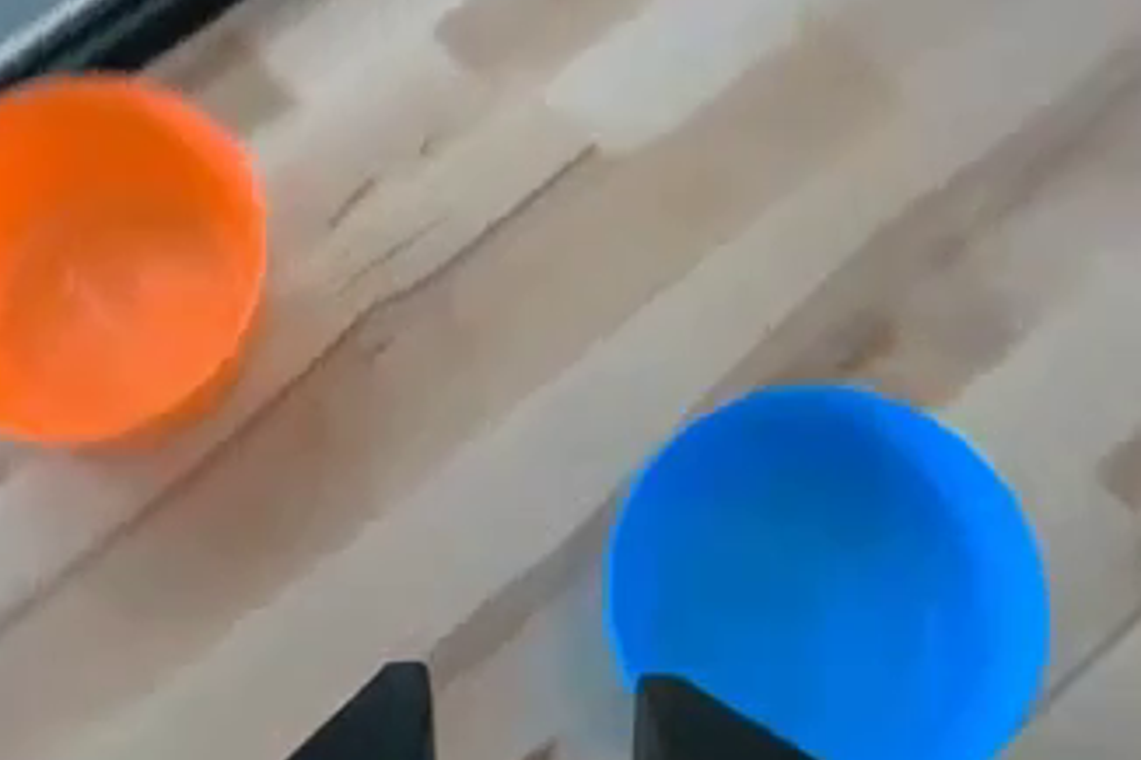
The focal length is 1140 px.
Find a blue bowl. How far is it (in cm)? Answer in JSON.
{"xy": [831, 583], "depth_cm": 35.4}
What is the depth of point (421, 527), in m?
0.363
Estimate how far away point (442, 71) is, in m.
0.402
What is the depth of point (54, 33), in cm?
39.2
